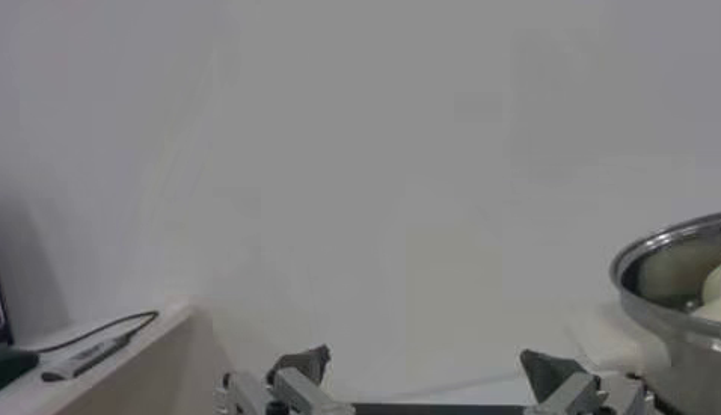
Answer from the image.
Estimate the camera's range to the point at (x=658, y=109). Give it in meters. Use a full sentence.
Answer:
The scene depth at the point at (x=658, y=109) is 0.599 m.
What depth would a depth sensor at the camera report for the point at (x=35, y=198) (meters)? Use a full sentence.
Answer:
The depth of the point at (x=35, y=198) is 0.753 m.
Guess how far the point at (x=497, y=127) is from the lens. Give it in meters. Use a full sentence.
Answer:
The scene depth at the point at (x=497, y=127) is 0.637 m.
Is it more than 0.5 m from the camera to the point at (x=138, y=135)? (Y/N)
Answer:
Y
What's the distance from my viewpoint to the point at (x=551, y=325) (meters)? Use a full sentence.
Answer:
The camera sees the point at (x=551, y=325) at a depth of 0.654 m.
What is the distance between the camera and the point at (x=225, y=175) (meters)? Use a full sentence.
Answer:
From the lens, the point at (x=225, y=175) is about 0.705 m away.
In this picture, how far from the camera is the point at (x=311, y=132) (meters)? Use a full sentence.
Answer:
The camera is separated from the point at (x=311, y=132) by 0.679 m.
Find the distance between the point at (x=225, y=175) and the point at (x=551, y=325). Give it in meters. Use a full sentence.
Answer:
From the point at (x=225, y=175) to the point at (x=551, y=325) it is 0.493 m.
